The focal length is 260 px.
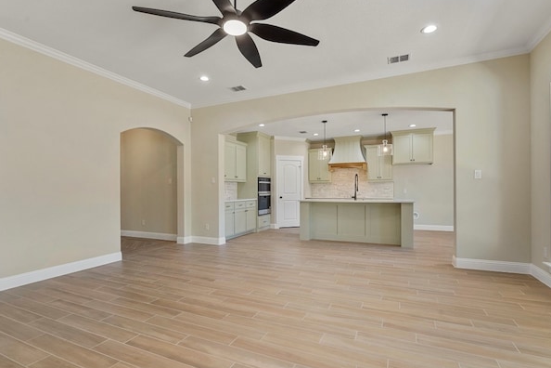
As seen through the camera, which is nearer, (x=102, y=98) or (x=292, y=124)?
(x=102, y=98)

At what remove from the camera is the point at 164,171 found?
608cm

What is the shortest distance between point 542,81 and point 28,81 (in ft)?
20.5

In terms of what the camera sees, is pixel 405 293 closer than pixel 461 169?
Yes

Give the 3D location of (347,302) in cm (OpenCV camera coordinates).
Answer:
(72, 119, 260)

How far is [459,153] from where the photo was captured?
378cm

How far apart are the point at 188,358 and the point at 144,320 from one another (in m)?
0.77

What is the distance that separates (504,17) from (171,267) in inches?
200

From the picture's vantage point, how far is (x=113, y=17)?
110 inches

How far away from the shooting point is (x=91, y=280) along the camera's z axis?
3.32 metres

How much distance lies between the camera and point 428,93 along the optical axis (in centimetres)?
392

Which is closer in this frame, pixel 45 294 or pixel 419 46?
pixel 45 294

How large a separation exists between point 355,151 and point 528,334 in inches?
251

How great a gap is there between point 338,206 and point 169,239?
391cm

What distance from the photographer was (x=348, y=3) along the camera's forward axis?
259 centimetres

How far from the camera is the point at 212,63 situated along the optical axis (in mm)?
3808

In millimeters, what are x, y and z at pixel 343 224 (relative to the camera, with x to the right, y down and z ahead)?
(1501, 894, 5757)

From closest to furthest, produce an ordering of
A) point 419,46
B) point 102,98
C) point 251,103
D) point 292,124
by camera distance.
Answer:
point 419,46
point 102,98
point 251,103
point 292,124

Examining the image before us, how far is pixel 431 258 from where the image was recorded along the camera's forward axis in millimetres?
4286

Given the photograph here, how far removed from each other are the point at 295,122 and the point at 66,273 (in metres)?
5.32

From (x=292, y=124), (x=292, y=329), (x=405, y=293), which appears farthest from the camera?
(x=292, y=124)

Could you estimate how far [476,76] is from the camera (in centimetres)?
371

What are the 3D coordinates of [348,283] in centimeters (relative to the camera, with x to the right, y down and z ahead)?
(87, 120, 313)
